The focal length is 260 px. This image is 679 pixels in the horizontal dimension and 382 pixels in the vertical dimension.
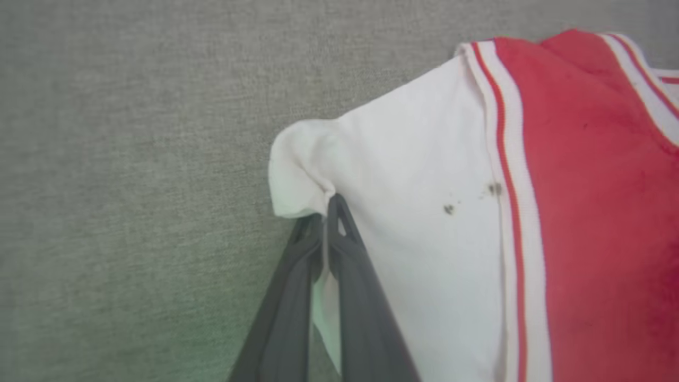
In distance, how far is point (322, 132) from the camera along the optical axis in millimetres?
104

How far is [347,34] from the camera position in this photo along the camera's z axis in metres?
0.121

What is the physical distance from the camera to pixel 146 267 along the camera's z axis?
0.316ft

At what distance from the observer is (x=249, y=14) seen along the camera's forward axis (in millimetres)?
117

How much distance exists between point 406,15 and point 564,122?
0.091 m

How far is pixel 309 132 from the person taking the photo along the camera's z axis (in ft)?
0.336

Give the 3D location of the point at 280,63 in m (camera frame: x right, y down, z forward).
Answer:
(-0.025, -0.053, 0.115)

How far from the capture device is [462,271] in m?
0.105

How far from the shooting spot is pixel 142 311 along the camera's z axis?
9.4 cm

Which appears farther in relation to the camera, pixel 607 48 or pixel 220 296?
pixel 607 48

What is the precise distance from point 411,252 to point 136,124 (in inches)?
4.82

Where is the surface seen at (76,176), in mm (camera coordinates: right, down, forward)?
(-102, -3, 98)

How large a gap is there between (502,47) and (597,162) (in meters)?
0.070

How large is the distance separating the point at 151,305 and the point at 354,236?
80 mm

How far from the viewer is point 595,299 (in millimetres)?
107

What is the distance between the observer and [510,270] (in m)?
0.107

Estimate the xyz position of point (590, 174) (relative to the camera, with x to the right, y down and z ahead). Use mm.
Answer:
(117, -4, 116)

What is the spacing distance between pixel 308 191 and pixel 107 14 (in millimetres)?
122

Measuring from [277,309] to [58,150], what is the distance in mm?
112

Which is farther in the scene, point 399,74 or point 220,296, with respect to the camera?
point 399,74
